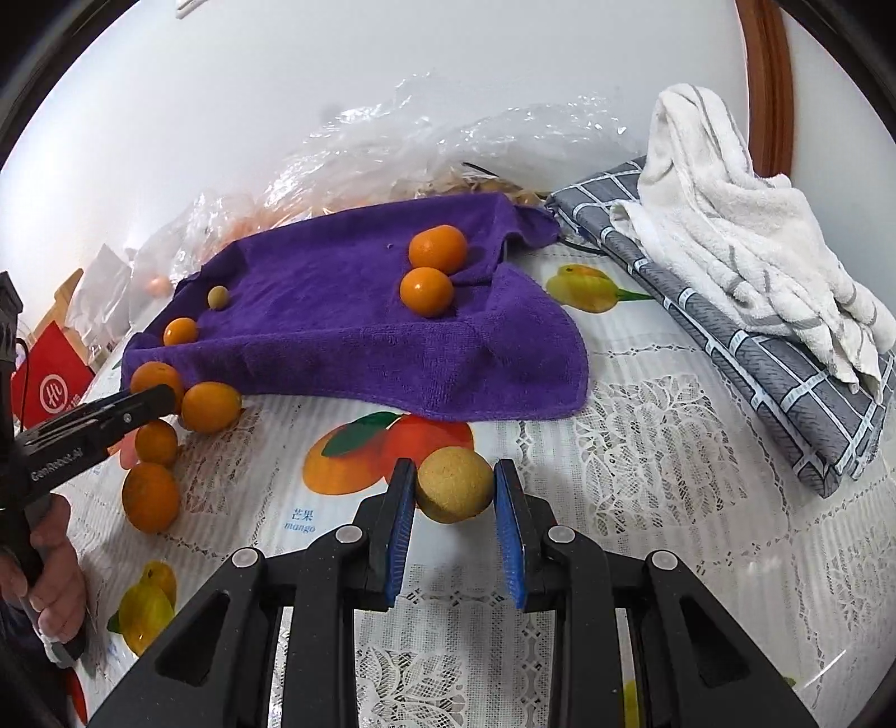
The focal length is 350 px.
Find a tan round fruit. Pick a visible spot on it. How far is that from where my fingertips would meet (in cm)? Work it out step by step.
Where the fingertips would meet: at (457, 476), depth ≈ 12.9 cm
Tan round fruit: at (455, 484), depth ≈ 10.3 cm
Forward = object depth - fingertip depth = 10.3 - 12.9 = -2.6 cm
Right of the fingertips ≈ -0.1 cm
Down from the fingertips ≈ -0.5 cm
Total distance = sqrt(forward^2 + right^2 + down^2) = sqrt((-2.6)^2 + (-0.1)^2 + (-0.5)^2) = 2.6 cm
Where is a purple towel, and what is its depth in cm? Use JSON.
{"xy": [315, 317], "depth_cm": 23.7}
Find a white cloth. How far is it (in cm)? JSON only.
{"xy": [717, 243], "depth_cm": 14.9}
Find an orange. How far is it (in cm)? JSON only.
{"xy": [440, 248], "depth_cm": 22.3}
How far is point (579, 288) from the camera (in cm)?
22.4
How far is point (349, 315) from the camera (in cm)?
23.0
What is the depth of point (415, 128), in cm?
30.3
